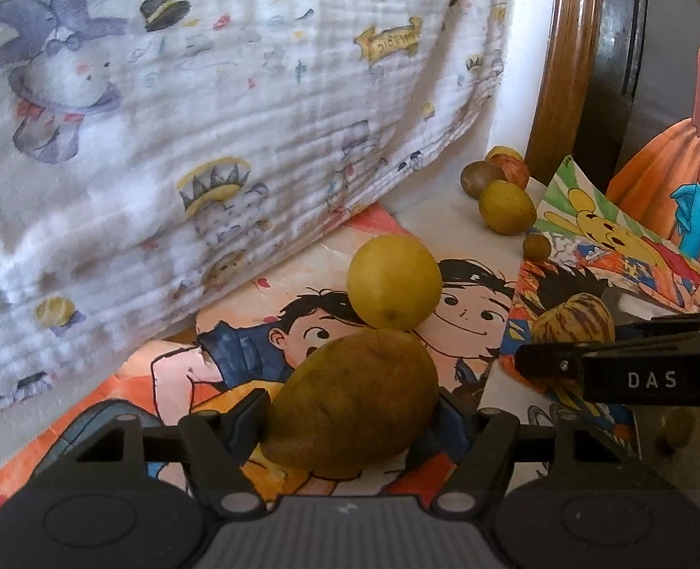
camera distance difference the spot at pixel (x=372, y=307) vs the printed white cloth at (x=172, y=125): 0.09 m
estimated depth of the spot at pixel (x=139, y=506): 0.05 m
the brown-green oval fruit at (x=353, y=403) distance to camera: 0.11 m
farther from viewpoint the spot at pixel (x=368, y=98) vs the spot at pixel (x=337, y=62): the spot at pixel (x=368, y=98)
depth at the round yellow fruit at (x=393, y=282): 0.20 m
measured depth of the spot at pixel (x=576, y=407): 0.17 m
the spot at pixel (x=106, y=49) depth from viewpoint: 0.08 m
